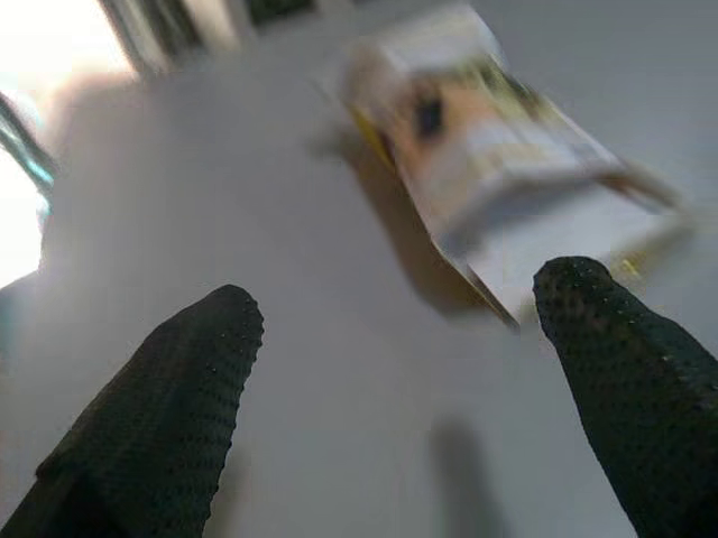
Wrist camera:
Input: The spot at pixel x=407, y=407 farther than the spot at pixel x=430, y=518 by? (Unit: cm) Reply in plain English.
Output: The spot at pixel x=407, y=407 is farther from the camera than the spot at pixel x=430, y=518 by 2.8 centimeters.
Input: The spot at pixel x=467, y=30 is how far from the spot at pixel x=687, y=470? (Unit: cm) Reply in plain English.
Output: The distance from the spot at pixel x=687, y=470 to the spot at pixel x=467, y=30 is 24.6 centimeters.
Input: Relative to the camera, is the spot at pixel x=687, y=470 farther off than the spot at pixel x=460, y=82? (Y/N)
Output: N
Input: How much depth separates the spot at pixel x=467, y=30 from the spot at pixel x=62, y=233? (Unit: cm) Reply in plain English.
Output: From the viewpoint, the spot at pixel x=62, y=233 is farther than the spot at pixel x=467, y=30 by approximately 6.7 centimeters.
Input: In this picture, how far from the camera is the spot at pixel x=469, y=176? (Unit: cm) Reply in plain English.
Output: From the viewpoint of this photo, the spot at pixel x=469, y=176 is 19.0 centimeters away.
